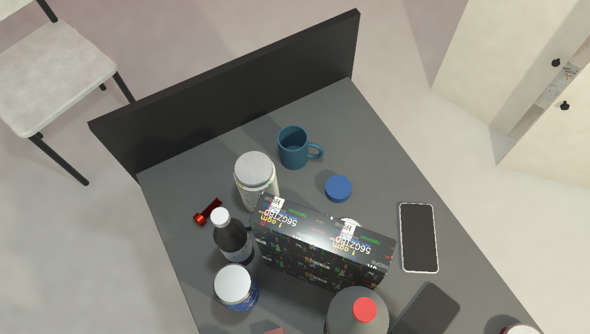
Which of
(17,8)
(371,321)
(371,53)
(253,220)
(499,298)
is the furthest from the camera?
(371,53)

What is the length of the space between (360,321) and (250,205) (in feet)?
1.333

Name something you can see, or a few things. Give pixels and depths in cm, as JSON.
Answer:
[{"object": "bottle", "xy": [232, 237], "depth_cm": 72.5}, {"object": "mug", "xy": [293, 142], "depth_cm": 97.6}, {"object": "jar", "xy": [254, 177], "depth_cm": 79.0}, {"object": "box", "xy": [319, 245], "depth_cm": 59.5}]

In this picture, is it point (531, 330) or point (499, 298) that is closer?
point (531, 330)

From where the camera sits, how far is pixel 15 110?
5.006ft

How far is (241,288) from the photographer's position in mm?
740

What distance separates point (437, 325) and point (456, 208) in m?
1.082

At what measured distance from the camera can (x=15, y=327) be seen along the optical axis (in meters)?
1.623

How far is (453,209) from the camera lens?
178.5cm

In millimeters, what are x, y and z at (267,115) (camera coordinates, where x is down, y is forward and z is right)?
(-128, 1036, -69)

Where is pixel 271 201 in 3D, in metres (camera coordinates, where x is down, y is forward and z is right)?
(0.052, 0.628, -0.035)

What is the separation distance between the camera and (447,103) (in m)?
2.031

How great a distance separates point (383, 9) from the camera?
2.328 metres

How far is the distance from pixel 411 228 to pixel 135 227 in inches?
51.65

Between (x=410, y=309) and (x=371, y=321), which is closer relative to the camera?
(x=371, y=321)

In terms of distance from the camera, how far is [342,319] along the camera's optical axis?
565 millimetres

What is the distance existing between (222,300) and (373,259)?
0.984 ft

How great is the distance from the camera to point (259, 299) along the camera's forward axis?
0.837 meters
